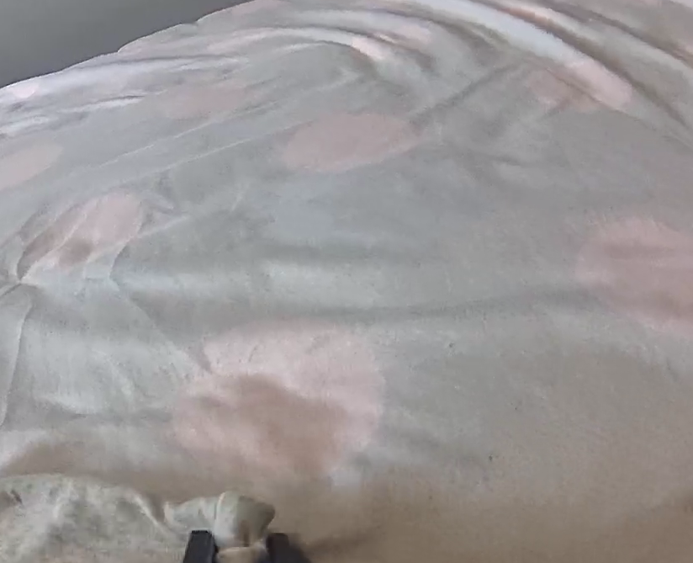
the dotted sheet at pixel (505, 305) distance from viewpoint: 21.7cm
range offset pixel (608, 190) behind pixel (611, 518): 11.7cm
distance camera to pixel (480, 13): 50.2cm
